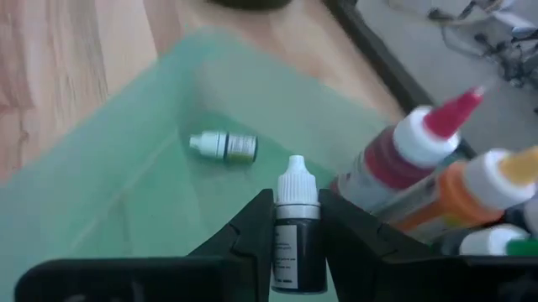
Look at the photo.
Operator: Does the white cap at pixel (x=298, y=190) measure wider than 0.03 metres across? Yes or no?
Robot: no
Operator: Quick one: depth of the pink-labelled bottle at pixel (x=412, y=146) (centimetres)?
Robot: 13 centimetres or so.
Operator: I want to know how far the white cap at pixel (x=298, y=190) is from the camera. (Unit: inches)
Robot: Depth: 4 inches.
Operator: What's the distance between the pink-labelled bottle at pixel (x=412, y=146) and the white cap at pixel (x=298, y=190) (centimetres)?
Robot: About 7 centimetres apart.
